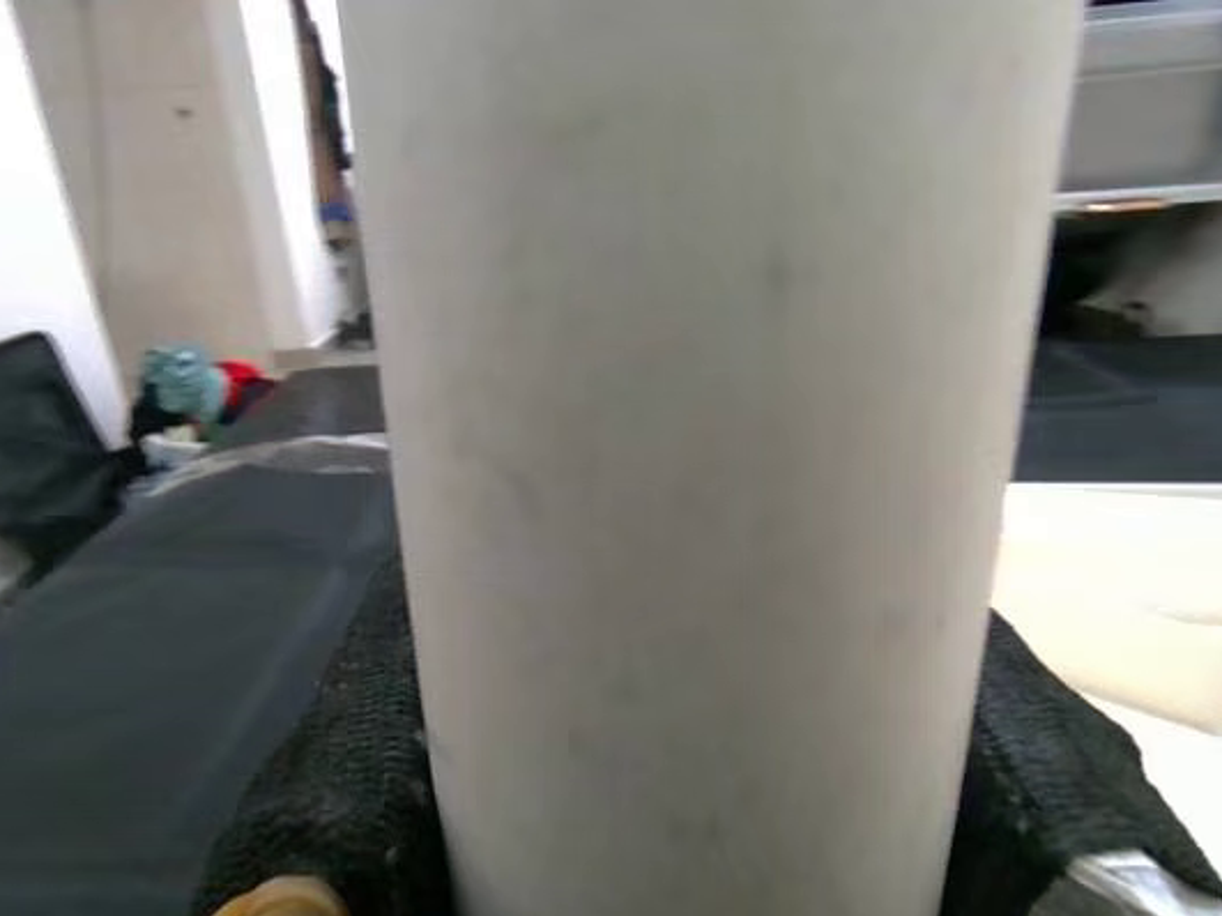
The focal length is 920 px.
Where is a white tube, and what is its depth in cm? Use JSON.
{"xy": [709, 252], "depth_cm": 5.1}
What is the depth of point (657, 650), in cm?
5.3
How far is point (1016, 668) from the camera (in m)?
0.068
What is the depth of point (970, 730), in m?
0.062
